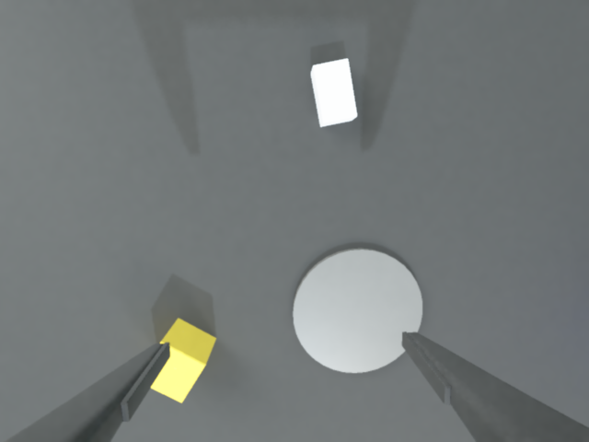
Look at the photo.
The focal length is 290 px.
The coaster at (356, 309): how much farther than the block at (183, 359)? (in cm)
2.8 cm.
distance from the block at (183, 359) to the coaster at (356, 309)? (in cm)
11.6 cm.
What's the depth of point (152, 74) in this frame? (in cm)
17.7 cm.
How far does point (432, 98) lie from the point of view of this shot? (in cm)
18.7 cm.
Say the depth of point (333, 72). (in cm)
16.9 cm.
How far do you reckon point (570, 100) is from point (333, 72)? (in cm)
16.1 cm.
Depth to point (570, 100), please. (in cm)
19.1 cm.
